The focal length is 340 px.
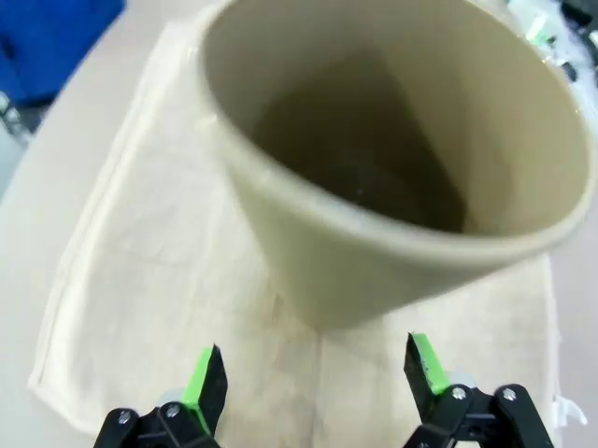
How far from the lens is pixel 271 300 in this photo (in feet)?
0.641

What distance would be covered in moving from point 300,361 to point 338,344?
2.4 centimetres

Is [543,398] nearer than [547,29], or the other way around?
[543,398]

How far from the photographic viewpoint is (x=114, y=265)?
0.196 meters

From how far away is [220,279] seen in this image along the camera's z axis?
0.199 m

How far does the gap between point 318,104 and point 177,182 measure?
14.0 centimetres

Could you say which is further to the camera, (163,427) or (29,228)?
(29,228)

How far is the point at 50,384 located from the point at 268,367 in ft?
0.500

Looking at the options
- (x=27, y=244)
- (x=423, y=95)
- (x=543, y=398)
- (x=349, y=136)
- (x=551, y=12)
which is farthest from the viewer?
(x=551, y=12)

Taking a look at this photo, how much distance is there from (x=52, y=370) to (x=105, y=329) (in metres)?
0.058

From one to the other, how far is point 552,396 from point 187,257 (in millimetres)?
276

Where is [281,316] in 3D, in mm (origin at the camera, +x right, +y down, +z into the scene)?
(-9, 51, 192)

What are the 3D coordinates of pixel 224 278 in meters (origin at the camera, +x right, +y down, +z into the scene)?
(-0.044, 0.030, 0.200)

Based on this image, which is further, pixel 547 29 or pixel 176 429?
pixel 547 29

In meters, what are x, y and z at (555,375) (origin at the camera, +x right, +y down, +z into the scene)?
(0.190, 0.109, 0.181)

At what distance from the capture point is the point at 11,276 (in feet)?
0.647

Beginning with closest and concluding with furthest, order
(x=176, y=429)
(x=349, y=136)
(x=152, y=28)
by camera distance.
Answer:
(x=176, y=429)
(x=349, y=136)
(x=152, y=28)

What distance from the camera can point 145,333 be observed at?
0.181m

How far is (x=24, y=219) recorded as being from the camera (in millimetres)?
219

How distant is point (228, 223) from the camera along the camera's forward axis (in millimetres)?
216

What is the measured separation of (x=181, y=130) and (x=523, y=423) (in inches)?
10.53

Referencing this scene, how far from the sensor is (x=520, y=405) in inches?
2.92

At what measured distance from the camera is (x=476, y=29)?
0.251 ft
